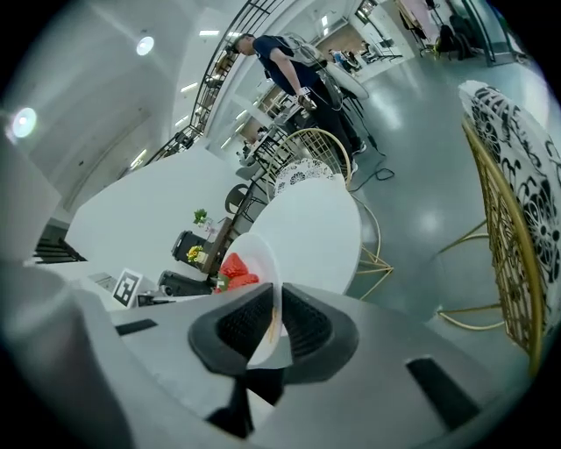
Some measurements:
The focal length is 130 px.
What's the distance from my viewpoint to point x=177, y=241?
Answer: 1.96 m.
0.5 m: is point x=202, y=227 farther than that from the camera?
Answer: Yes.
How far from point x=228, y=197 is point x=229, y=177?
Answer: 1.52 m.
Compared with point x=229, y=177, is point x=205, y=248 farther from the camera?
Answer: No.
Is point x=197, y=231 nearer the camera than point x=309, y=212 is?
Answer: No.
